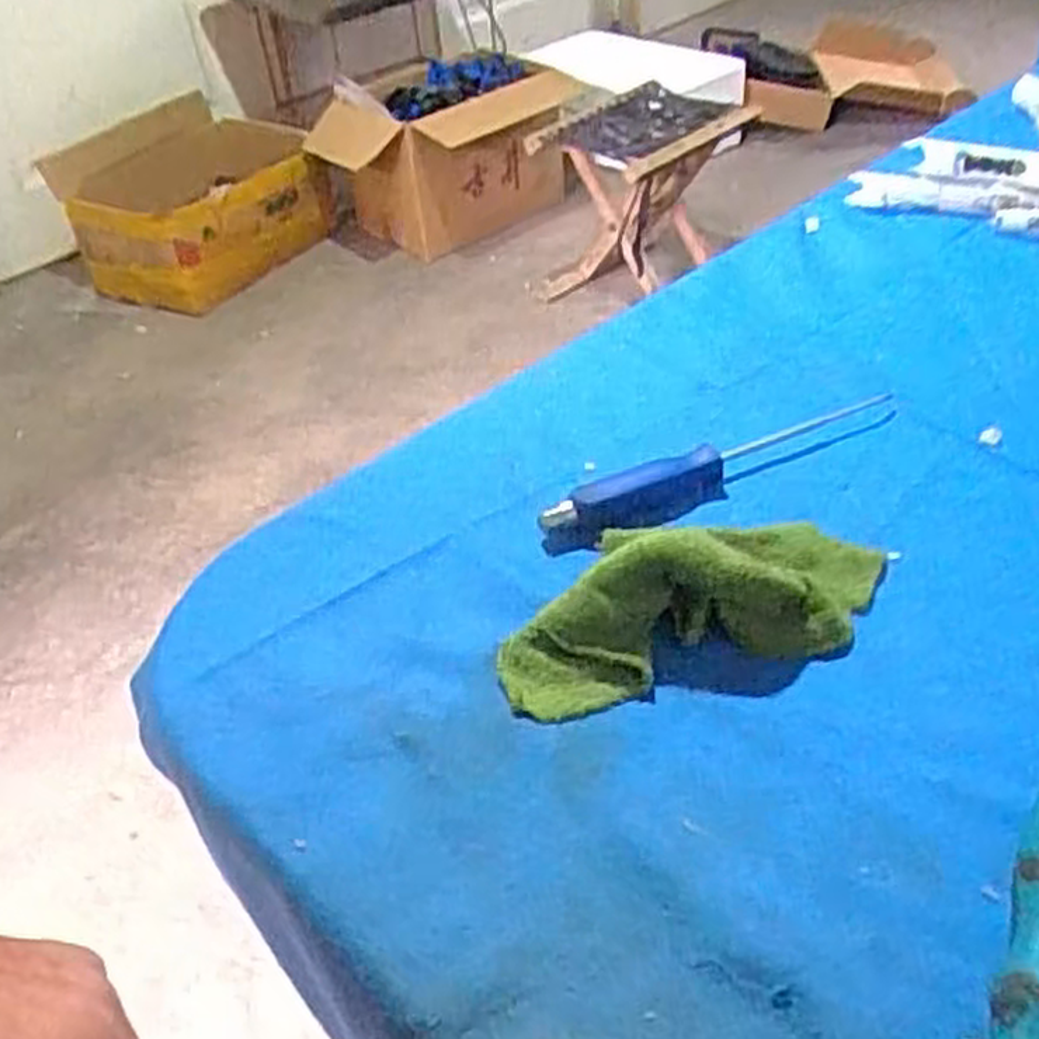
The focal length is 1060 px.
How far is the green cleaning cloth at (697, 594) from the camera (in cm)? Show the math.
Opposite edges: (496, 652), (887, 557)
Real size ≈ 15.9 cm
Size in the image = √((887 − 496)² + (652 − 557)²) = 402 px
Distance = focal length × real size ÷ size in the image = 1060 × 15.9 ÷ 402 = 41.9 cm
